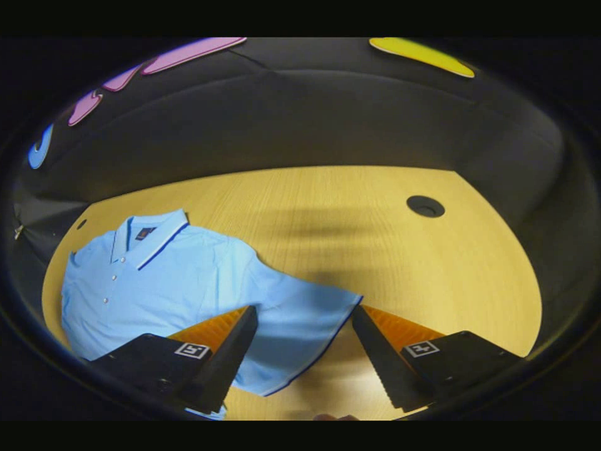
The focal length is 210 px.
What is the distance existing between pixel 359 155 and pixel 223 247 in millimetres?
287

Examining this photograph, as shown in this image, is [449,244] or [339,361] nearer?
[339,361]

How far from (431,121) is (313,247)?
307 millimetres

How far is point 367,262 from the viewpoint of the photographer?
205 millimetres

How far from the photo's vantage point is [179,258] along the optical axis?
0.23 meters

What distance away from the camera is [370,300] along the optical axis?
0.566 feet

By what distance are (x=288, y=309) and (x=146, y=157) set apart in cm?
43.0

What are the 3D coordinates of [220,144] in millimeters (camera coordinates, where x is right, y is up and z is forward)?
(-143, 164, 309)

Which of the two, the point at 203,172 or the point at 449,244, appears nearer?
the point at 449,244

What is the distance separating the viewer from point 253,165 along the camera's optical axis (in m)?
0.36

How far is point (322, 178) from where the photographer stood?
33.4 centimetres

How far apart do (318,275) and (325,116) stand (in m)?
0.26

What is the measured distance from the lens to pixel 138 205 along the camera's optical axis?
1.174 feet

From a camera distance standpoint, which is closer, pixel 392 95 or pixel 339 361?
pixel 339 361

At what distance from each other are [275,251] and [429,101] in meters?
0.35

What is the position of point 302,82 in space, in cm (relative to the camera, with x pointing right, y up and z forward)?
(0.1, 22.1, 20.7)

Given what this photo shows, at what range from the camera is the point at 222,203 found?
31.1 centimetres

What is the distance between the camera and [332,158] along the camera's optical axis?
0.35 m

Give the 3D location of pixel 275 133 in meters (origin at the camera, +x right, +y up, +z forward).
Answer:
(-0.042, 0.171, 0.295)

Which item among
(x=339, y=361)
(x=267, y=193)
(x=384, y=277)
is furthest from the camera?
(x=267, y=193)

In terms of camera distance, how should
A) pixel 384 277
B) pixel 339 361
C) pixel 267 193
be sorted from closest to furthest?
pixel 339 361 → pixel 384 277 → pixel 267 193

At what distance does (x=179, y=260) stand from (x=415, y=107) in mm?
429

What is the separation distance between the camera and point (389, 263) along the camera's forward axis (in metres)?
0.20
